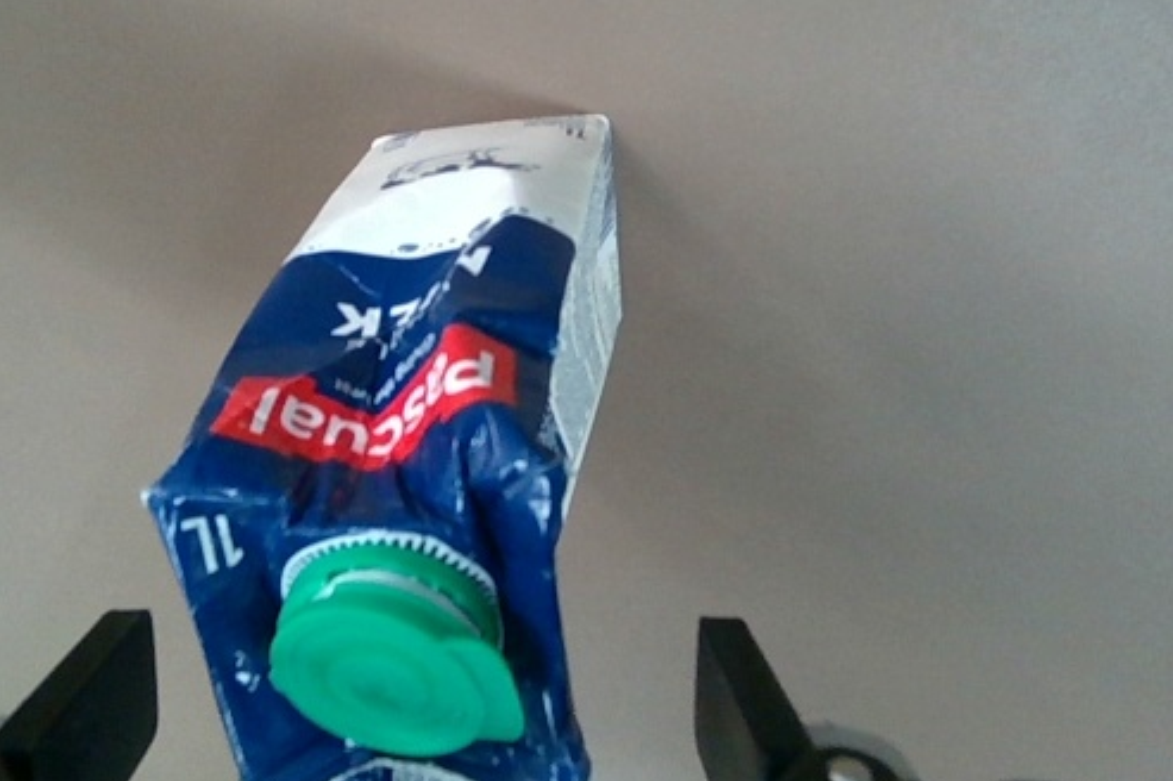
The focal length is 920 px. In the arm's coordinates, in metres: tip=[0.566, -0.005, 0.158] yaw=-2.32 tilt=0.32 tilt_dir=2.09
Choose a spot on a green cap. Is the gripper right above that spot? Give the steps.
Green cap: at (386, 655)
Spot straight below the gripper: (435, 639)
Error right in the image ≈ 0.000 m
Error up in the image ≈ 0.033 m
Image right, in the arm's axes = (cos(yaw), sin(yaw)) = (cos(-2.32), sin(-2.32)) = (-0.681, -0.732)
Image up, in the arm's axes = (-sin(yaw), cos(yaw)) = (0.732, -0.681)
Move = error right × image right + error up × image up = 0.000 × (-0.681, -0.732) + 0.033 × (0.732, -0.681) = (0.024, -0.022) m
New position = tip + move = (0.566, -0.005) + (0.024, -0.022) = (0.590, -0.027) m
Length of the move = √(0.024² + (-0.022)²) = 0.033 m
Lined up (within 0.02 m)? 0.033 ≥ 0.02, so no
